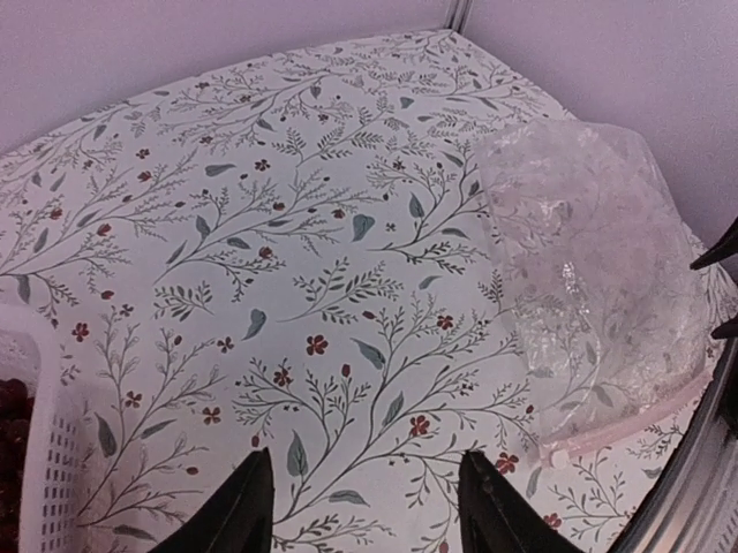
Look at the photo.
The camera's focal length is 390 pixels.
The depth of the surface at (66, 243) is 30.0 centimeters.
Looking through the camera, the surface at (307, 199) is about 36.3 centimeters away.
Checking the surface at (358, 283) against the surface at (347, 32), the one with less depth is the surface at (358, 283).
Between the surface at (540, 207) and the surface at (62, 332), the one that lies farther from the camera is the surface at (540, 207).
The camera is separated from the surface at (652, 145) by 50.3 centimeters.
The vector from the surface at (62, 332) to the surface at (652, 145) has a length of 80.1 centimeters.
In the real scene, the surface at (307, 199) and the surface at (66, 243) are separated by 24.3 centimeters, point to point.
